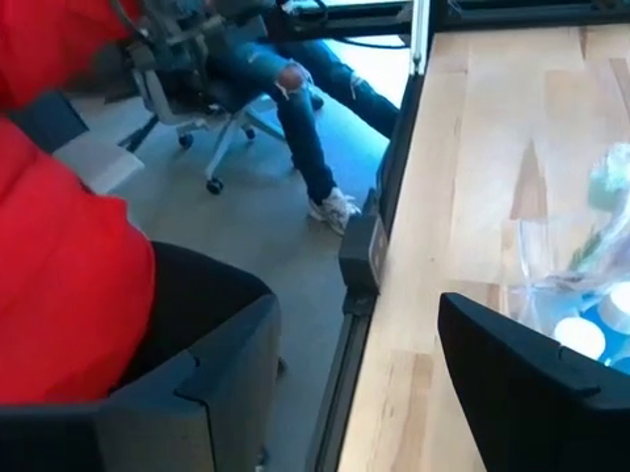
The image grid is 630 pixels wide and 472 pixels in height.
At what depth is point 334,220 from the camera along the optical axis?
4.782ft

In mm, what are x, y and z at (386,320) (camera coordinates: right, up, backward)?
(57, -67, -337)

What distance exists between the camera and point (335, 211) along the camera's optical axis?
145.2 centimetres

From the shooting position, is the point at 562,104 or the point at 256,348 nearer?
the point at 256,348

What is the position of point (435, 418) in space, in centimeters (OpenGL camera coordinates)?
(8.1, -12.4, -28.3)

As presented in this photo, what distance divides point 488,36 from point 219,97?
1074 millimetres

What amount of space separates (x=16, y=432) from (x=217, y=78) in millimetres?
1550

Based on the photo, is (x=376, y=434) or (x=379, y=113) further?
(x=379, y=113)

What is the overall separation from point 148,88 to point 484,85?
1.34 meters

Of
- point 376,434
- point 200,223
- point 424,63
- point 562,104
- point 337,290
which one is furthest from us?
point 200,223

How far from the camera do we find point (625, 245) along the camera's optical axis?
0.16m

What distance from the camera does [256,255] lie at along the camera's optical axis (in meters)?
1.47

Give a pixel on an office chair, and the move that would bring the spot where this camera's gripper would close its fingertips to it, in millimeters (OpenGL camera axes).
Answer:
[206,112], offset (-403, 465, -1423)

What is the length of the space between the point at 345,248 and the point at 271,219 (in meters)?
1.26

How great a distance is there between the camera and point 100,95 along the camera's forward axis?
2.40 m

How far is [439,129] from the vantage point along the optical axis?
471 millimetres

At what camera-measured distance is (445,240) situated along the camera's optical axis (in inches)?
14.72

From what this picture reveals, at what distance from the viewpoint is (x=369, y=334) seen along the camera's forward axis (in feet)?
1.09
